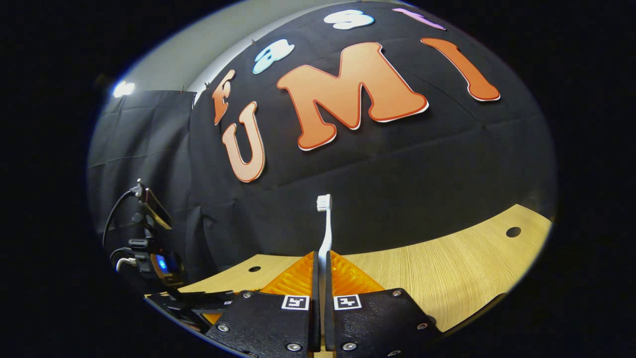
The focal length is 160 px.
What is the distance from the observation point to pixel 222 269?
2.246 feet

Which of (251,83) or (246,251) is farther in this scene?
(246,251)

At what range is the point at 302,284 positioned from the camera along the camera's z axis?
0.289ft

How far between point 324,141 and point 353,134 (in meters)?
0.089

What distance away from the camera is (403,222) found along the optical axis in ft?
1.420

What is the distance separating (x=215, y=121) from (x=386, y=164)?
33.90 inches

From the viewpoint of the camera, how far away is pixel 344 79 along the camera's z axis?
0.365 metres

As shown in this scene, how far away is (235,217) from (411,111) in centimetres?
84.5

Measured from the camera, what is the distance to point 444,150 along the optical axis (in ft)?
1.064

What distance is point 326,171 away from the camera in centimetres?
49.4

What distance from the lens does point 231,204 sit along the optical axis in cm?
72.7

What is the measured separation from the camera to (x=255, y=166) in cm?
62.7

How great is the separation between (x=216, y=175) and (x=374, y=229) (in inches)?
29.61

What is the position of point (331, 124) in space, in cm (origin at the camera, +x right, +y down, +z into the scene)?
(4.8, -23.0, 43.6)

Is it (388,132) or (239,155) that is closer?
(388,132)

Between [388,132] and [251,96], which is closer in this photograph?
[388,132]

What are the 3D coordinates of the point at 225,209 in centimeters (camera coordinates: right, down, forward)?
(-43.8, 8.4, 71.5)
